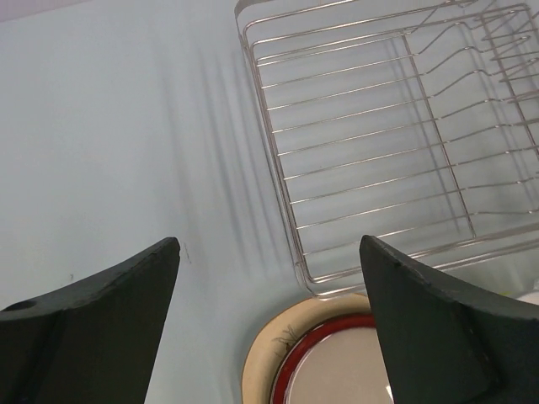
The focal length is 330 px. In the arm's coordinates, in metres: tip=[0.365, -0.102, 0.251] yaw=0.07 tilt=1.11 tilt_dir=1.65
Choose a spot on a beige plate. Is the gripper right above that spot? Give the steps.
Beige plate: pixel (280, 334)
Where the gripper would land: (274, 266)
Gap right in the picture ≈ 0.006 m
Gap up in the picture ≈ -0.073 m
Picture right, in the arm's axes = (cos(yaw), sin(yaw)) = (cos(0.07), sin(0.07)) = (0.998, 0.070)
Picture up, in the arm's axes = (-sin(yaw), cos(yaw)) = (-0.070, 0.998)
Move = gap right × picture right + gap up × picture up = 0.006 × (0.998, 0.070) + (-0.073) × (-0.070, 0.998) = (0.011, -0.072) m
Goal = tip + move = (0.365, -0.102) + (0.011, -0.072) = (0.376, -0.174) m
Length of the move = √(0.011² + (-0.072)²) = 0.073 m
Lined up (within 0.02 m)? 0.073 ≥ 0.02, so no
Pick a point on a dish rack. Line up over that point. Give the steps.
Dish rack: pixel (399, 115)
Where the gripper would land: (274, 266)
Gap right in the picture ≈ 0.162 m
Gap up in the picture ≈ 0.188 m
Picture right, in the arm's axes = (cos(yaw), sin(yaw)) = (cos(0.07), sin(0.07)) = (0.998, 0.070)
Picture up, in the arm's axes = (-sin(yaw), cos(yaw)) = (-0.070, 0.998)
Move = gap right × picture right + gap up × picture up = 0.162 × (0.998, 0.070) + 0.188 × (-0.070, 0.998) = (0.149, 0.199) m
Goal = tip + move = (0.365, -0.102) + (0.149, 0.199) = (0.514, 0.097) m
Length of the move = √(0.149² + 0.199²) = 0.249 m
Lined up to begin with (within 0.02 m)? 0.249 ≥ 0.02, so no
